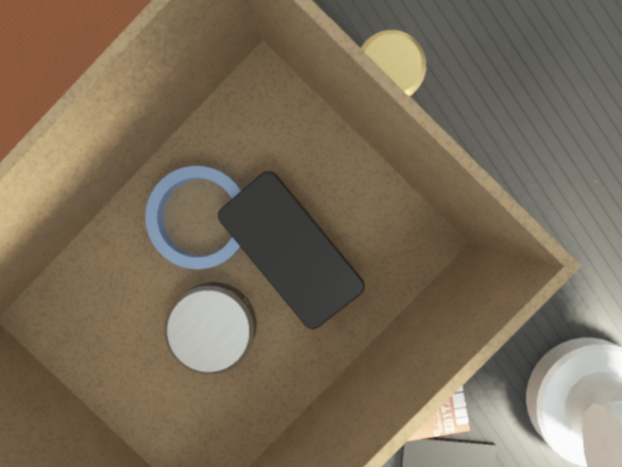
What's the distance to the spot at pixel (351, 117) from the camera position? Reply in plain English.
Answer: The image puts the spot at pixel (351, 117) at a depth of 520 millimeters.
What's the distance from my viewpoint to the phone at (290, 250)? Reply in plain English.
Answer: The phone at (290, 250) lies at roughly 534 millimeters from the camera.
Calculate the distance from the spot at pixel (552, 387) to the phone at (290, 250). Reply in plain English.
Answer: In the real scene, the spot at pixel (552, 387) and the phone at (290, 250) are separated by 279 millimeters, point to point.
